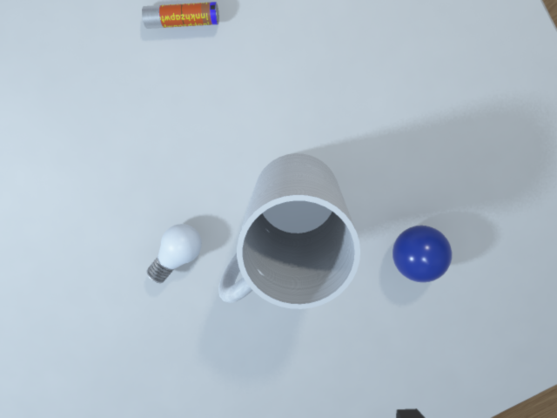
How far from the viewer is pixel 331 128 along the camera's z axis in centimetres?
33.3

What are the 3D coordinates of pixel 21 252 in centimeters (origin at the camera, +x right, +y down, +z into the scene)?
(-21.3, 3.6, 37.2)

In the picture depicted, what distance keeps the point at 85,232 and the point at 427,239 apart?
10.49 inches

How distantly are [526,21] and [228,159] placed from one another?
229 mm

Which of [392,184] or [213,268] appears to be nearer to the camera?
[392,184]

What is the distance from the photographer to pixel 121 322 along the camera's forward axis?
0.389 meters

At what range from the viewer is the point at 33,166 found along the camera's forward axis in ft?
1.146

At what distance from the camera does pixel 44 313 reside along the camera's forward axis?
15.31 inches

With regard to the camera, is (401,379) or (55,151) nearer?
(55,151)

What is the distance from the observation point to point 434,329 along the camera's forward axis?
1.252 ft

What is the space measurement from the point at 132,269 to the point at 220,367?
11.7 centimetres

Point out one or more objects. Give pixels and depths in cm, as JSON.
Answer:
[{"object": "mug", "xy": [294, 238], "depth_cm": 34.4}, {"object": "bulb", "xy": [175, 251], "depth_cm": 33.4}, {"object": "battery", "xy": [180, 15], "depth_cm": 29.9}, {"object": "ball", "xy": [422, 253], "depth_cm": 31.8}]

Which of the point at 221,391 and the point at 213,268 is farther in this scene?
the point at 221,391

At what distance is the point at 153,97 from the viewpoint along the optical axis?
33.0 centimetres

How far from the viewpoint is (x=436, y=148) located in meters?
0.335

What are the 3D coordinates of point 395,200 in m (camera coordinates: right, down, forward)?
(0.091, -0.006, 0.348)

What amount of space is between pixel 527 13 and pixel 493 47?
0.029 metres

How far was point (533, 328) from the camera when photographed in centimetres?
37.8
